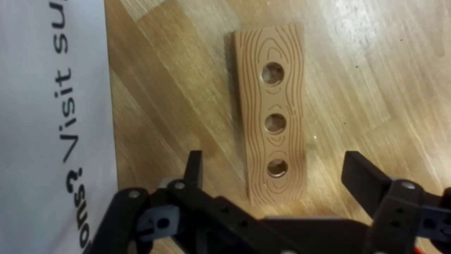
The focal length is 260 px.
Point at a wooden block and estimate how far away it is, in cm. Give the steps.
Position in the image: (273, 102)
Opposite edges: (267, 27), (282, 203)
Span in pixels = sqrt((282 - 267)^2 + (203 - 27)^2) = 177 px
Actual span ≈ 11.0 cm
Distance from the camera = focal length * actual span / span in pixels = 260 * 11.0 / 177 = 16.2 cm
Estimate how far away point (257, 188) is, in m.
0.17
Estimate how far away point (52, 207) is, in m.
0.10
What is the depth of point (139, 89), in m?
0.16
